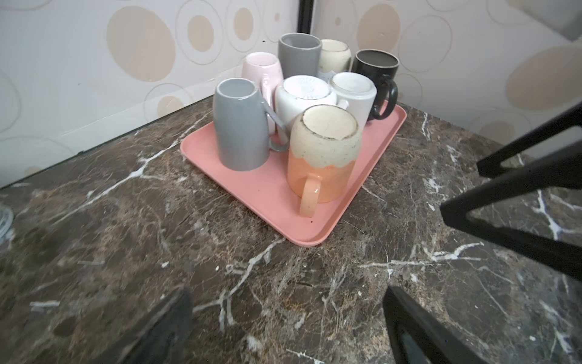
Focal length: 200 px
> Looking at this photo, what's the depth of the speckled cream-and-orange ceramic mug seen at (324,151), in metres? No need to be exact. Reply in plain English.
About 0.22 meters from the camera.
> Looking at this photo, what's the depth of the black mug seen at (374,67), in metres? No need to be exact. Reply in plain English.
About 0.35 meters from the camera.
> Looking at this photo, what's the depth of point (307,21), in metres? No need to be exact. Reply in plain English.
About 0.58 meters from the camera.
